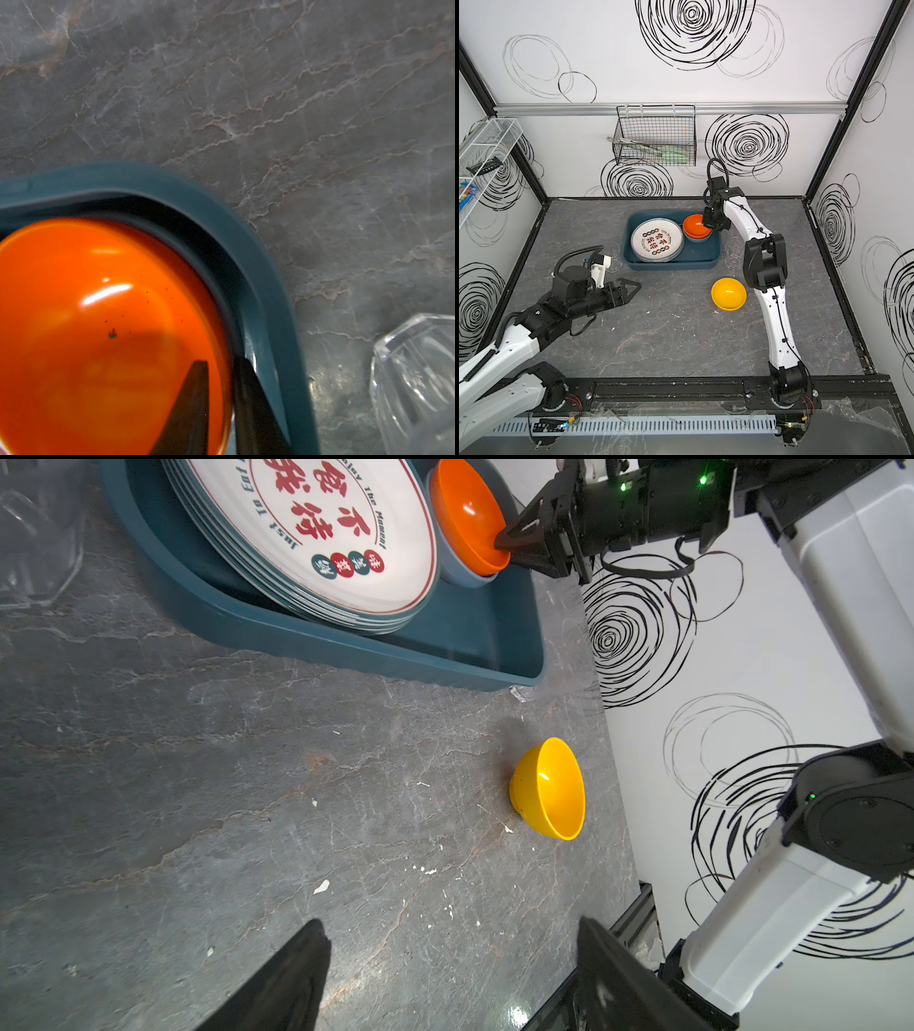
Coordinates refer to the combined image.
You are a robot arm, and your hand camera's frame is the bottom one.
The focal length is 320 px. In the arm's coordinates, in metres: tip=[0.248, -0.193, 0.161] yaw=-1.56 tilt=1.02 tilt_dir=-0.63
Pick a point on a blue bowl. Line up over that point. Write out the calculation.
Blue bowl: pixel (458, 573)
Where the gripper would land: (275, 891)
Error right in the picture ≈ 0.128 m
Error up in the picture ≈ 0.290 m
Picture right, in the arm's axes = (cos(yaw), sin(yaw)) = (cos(-1.56), sin(-1.56)) = (0.011, -1.000)
Picture up, in the arm's axes = (-sin(yaw), cos(yaw)) = (1.000, 0.011)
Move = error right × picture right + error up × picture up = 0.128 × (0.011, -1.000) + 0.290 × (1.000, 0.011) = (0.291, -0.125) m
Target = tip + move = (0.248, -0.193) + (0.291, -0.125) = (0.539, -0.318) m
Length of the move = √(0.291² + (-0.125)²) = 0.317 m
Already lined up (within 0.02 m)? 0.317 ≥ 0.02, so no
